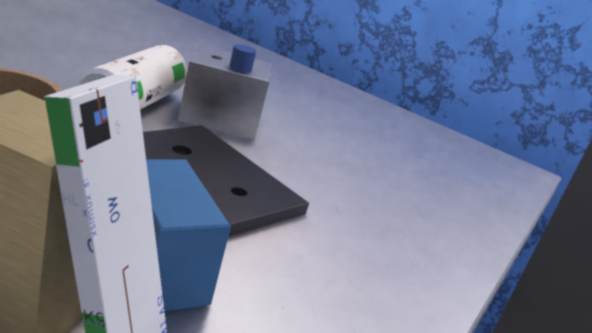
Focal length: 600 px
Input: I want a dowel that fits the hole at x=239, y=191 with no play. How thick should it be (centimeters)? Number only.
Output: 1.4
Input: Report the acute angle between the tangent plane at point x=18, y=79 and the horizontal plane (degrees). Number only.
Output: 89
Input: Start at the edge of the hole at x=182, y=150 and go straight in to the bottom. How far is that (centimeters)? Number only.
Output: 0.6
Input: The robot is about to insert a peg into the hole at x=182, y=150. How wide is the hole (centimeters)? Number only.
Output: 1.8
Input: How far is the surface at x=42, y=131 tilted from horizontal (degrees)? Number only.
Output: 0
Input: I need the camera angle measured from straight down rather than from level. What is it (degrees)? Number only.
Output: 65
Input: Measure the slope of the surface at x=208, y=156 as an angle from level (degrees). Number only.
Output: 0
